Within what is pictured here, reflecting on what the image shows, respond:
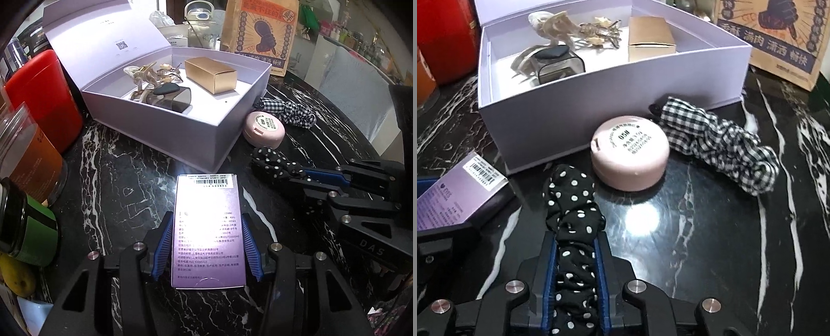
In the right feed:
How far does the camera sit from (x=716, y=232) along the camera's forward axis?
0.136 metres

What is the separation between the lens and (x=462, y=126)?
0.200 m

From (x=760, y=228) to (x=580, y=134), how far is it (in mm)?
136

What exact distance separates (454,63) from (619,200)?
0.932ft

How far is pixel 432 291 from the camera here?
10.2 centimetres

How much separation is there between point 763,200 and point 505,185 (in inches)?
6.70

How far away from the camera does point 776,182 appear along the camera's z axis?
0.522 ft

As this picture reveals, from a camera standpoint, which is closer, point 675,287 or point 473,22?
point 675,287

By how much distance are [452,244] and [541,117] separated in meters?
0.092

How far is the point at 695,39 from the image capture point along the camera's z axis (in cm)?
23.9

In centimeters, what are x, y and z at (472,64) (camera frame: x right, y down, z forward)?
(-19.9, -14.7, 27.0)

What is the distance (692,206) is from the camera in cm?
14.8

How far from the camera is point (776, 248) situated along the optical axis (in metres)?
0.127

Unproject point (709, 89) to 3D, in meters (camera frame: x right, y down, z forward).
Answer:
(0.074, -0.064, 0.190)

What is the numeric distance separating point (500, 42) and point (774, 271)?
1.222ft

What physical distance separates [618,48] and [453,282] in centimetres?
29.3

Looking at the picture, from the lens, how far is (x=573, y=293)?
87mm

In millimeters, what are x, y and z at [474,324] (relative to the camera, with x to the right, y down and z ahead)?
(-41, 47, 52)

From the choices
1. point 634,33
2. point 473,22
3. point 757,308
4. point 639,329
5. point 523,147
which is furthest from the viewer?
point 473,22

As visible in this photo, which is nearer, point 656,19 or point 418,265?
point 418,265

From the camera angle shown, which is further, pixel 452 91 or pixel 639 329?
pixel 452 91

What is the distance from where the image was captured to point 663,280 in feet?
0.389

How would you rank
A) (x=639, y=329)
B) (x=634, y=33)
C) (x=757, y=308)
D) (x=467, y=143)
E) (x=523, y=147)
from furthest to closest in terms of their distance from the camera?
(x=634, y=33)
(x=467, y=143)
(x=523, y=147)
(x=757, y=308)
(x=639, y=329)
